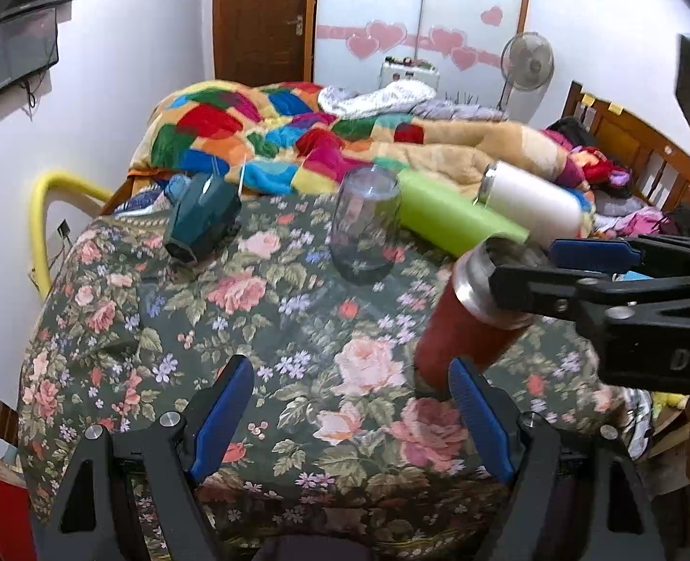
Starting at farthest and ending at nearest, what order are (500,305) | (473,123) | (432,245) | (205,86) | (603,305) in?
(205,86) → (473,123) → (432,245) → (500,305) → (603,305)

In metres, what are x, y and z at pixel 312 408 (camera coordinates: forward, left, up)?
(0.212, 0.025, -0.098)

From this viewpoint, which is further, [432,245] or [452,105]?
[452,105]

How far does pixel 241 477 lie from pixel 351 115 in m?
0.934

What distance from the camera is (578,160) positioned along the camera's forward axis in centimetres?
79.6

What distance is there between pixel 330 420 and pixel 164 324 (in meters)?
0.184

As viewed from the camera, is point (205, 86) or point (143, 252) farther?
point (205, 86)

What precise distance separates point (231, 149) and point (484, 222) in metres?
0.568

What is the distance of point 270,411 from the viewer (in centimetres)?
20.8

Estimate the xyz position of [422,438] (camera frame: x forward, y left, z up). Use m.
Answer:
(0.197, -0.059, -0.120)

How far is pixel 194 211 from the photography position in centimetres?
27.3

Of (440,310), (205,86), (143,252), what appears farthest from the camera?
(205,86)

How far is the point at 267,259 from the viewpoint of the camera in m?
0.311

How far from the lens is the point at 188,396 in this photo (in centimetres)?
20.9

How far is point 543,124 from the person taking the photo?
1.461m

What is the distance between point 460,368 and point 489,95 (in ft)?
8.033

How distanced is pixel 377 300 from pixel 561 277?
0.196m

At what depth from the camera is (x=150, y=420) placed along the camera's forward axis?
190 millimetres

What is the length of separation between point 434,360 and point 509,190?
0.769 feet

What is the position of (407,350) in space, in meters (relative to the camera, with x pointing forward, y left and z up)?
(0.247, -0.054, -0.060)

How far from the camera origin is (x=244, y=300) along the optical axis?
0.902ft

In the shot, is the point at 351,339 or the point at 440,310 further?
the point at 351,339

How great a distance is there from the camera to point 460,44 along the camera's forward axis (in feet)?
4.903
